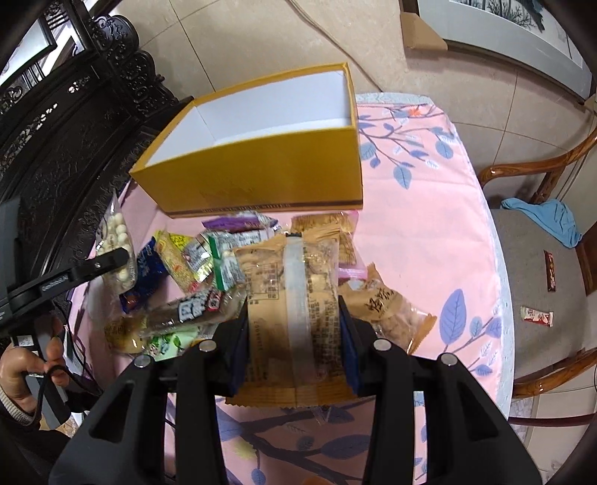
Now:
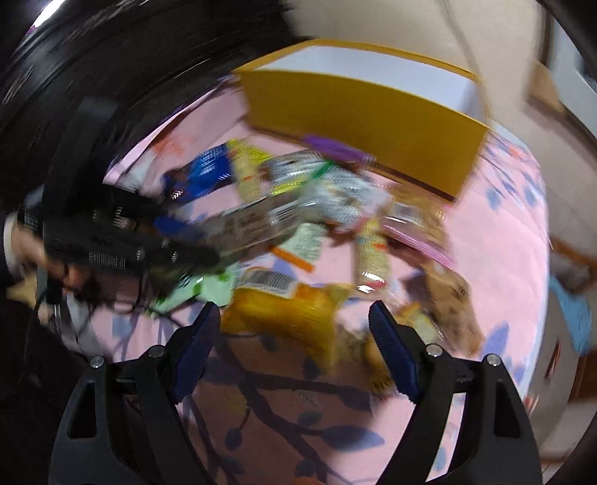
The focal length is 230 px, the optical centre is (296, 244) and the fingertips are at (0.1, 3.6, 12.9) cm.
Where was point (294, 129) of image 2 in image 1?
[198, 204]
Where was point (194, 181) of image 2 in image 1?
[140, 284]
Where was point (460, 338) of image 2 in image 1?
[398, 340]
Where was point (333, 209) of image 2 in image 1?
[239, 274]
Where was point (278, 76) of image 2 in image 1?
[161, 168]
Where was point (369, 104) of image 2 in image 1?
[241, 161]
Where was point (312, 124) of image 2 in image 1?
[207, 196]
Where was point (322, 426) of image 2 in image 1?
[318, 445]
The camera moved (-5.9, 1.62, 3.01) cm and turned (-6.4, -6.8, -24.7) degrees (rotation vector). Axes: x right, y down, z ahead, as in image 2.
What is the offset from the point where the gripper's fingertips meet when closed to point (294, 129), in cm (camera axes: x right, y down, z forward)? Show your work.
Same point in image 1: (198, 204)
Lens distortion: too large to triangulate
Depth ≈ 28.2 cm
Right of the camera ≈ -0.2 cm
Down from the camera ≈ -15.5 cm
From the fingertips = (right, down, depth) - fingertips = (-0.2, -15.5, 28.2) - (0.1, 3.6, 12.9) = (-0.3, -19.1, 15.3) cm
Between the fingers? no
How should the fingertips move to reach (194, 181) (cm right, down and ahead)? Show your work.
Same point in image 1: (140, 284)
Lens distortion: too large to triangulate
Depth ≈ 27.3 cm
Right of the camera ≈ -13.4 cm
Down from the camera ≈ -8.2 cm
From the fingertips = (right, down, depth) - fingertips = (-13.4, -8.2, 27.3) - (0.1, 3.6, 12.9) = (-13.5, -11.8, 14.4) cm
Between the fingers? no
